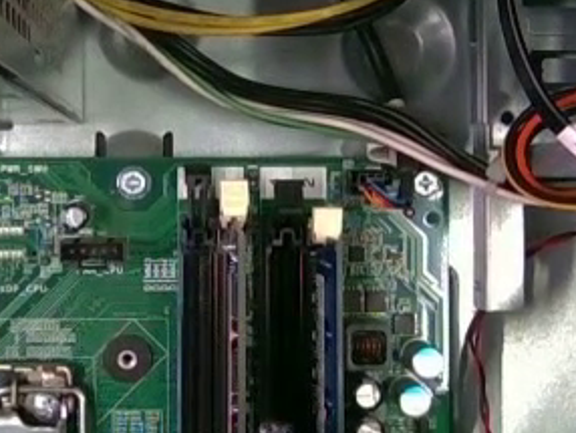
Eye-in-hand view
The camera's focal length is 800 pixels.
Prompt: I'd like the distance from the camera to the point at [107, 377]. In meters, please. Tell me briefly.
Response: Along the camera's viewing axis, the point at [107, 377] is 0.196 meters out.

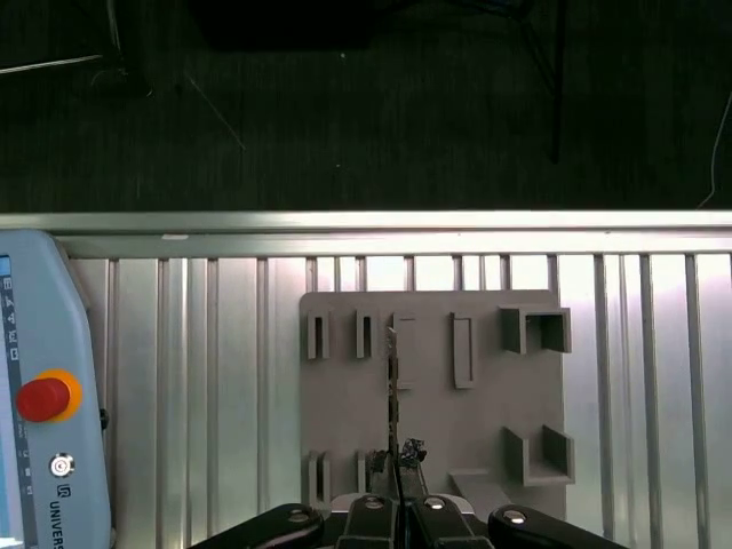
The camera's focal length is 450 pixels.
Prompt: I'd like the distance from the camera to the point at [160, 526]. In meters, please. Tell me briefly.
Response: Along the camera's viewing axis, the point at [160, 526] is 0.350 meters out.

